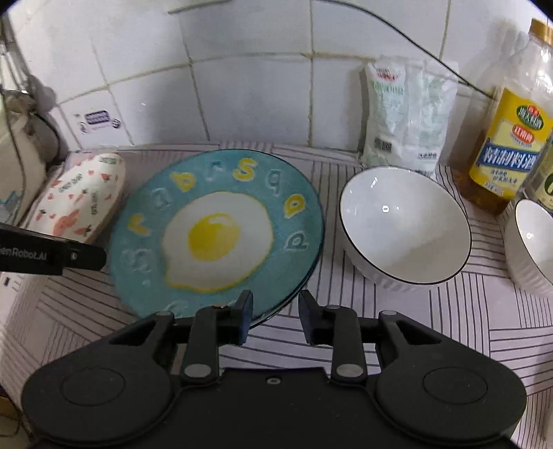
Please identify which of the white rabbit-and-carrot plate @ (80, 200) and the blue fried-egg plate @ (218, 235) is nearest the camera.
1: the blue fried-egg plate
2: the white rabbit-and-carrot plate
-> 1
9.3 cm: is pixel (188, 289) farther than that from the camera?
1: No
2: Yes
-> 2
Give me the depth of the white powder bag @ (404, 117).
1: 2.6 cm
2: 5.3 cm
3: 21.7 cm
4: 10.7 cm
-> 3
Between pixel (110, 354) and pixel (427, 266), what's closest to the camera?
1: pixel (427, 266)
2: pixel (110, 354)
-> 2
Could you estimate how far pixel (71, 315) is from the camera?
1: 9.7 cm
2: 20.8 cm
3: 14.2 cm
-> 2
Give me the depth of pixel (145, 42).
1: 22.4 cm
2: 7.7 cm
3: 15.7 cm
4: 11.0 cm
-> 1
